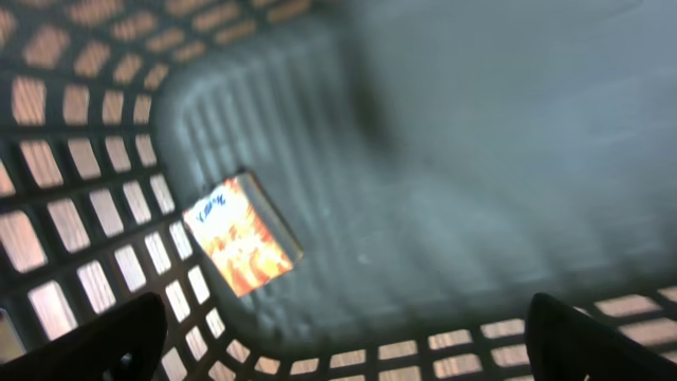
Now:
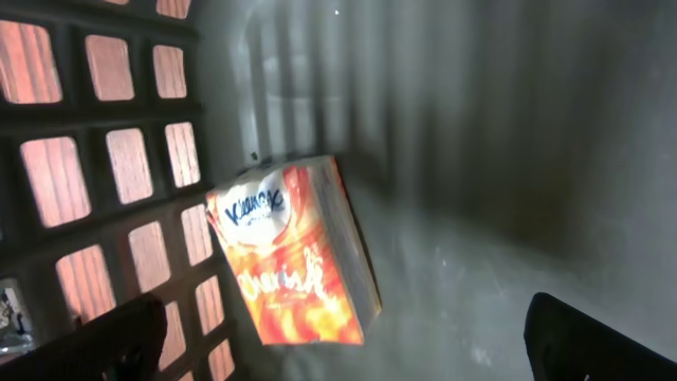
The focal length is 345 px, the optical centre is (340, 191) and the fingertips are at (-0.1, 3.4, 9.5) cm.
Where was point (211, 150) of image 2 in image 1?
[176, 190]
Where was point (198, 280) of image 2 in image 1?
[188, 267]
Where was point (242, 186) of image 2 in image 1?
[202, 200]
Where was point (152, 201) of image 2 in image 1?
[151, 222]
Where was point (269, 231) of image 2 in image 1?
[222, 220]
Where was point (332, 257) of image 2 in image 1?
[261, 222]
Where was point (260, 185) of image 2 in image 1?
[212, 195]
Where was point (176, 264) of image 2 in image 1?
[172, 257]
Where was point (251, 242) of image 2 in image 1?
[214, 231]
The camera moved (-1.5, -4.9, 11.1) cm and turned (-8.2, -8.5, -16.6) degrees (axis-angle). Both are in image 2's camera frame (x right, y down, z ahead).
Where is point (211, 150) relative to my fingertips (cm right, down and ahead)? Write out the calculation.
Same point in image 1: (176, 190)
Lens distortion: small
Corrected for the turn = (176, 190) rotated by (8.2, 8.5, 16.6) degrees = (246, 104)
Disparity in y = 104 - 150 = -46 px
Pixels from centre = 104 - 191 = -87 px
Depth = (focal length * move down - pixels from centre * move ahead) / disparity = (345 * (-4.9) - (-87) * 11.1) / (-46) = (-1690.5 - (-965.7)) / (-46) = -724.8 / (-46) = 15.8 cm
Right of the camera = (x - centre x) * depth / focal length = (211 - 340) * 15.8 / 345 = -5.9 cm
Down from the camera = (y - centre y) * depth / focal length = (150 - 191) * 15.8 / 345 = -1.9 cm
Offset = (right, down, depth) - fingertips = (-5.9, -1.9, 15.8) - (-0.1, 3.4, 9.5) = (-5.8, -5.3, 6.3) cm
Between the fingers? no
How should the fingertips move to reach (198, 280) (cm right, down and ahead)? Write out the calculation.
Same point in image 1: (188, 267)
Lens distortion: small
Corrected for the turn = (188, 267) rotated by (8.2, 8.5, 16.6) degrees = (239, 178)
Disparity in y = 178 - 280 = -102 px
Pixels from centre = 178 - 191 = -13 px
Depth = (focal length * move down - pixels from centre * move ahead) / disparity = (345 * (-4.9) - (-13) * 11.1) / (-102) = (-1690.5 - (-144.3)) / (-102) = -1546.2 / (-102) = 15.2 cm
Right of the camera = (x - centre x) * depth / focal length = (198 - 340) * 15.2 / 345 = -6.3 cm
Down from the camera = (y - centre y) * depth / focal length = (280 - 191) * 15.2 / 345 = 3.9 cm
Offset = (right, down, depth) - fingertips = (-6.3, 3.9, 15.2) - (-0.1, 3.4, 9.5) = (-6.2, 0.5, 5.7) cm
Between the fingers? no
